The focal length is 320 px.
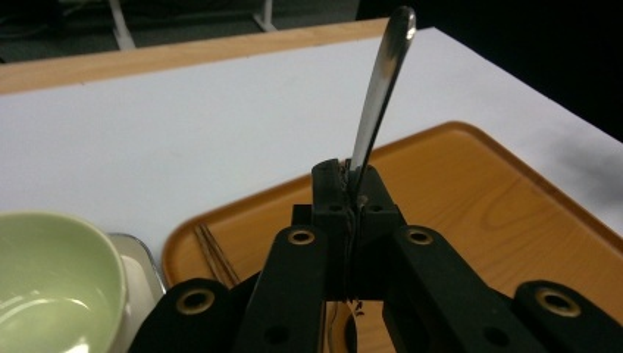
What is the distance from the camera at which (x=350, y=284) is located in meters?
0.085

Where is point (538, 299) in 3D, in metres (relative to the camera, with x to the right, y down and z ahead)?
(0.041, 0.022, 0.057)

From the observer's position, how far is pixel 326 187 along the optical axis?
9.4cm

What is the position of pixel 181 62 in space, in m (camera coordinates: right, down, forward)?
(-0.180, -0.158, 0.439)

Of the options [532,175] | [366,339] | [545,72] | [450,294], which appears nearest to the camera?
[450,294]

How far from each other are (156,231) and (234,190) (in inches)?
2.81

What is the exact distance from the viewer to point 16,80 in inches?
14.20

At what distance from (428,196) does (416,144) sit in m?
0.076

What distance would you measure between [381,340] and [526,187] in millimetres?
253

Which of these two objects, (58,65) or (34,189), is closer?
(34,189)

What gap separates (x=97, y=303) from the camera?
197mm

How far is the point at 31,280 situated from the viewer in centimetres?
19.1

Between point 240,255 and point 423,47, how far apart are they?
0.494 meters

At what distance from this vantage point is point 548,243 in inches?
11.94

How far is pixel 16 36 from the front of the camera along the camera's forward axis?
1390mm

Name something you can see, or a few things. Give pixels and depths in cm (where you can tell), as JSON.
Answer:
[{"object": "silvery dish", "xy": [138, 258], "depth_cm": 22.6}, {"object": "green bowl", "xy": [50, 280], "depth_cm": 19.5}, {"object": "slim shiny metal utensil handle", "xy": [378, 88]}]

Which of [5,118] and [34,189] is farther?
[5,118]

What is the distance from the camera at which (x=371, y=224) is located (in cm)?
8.0
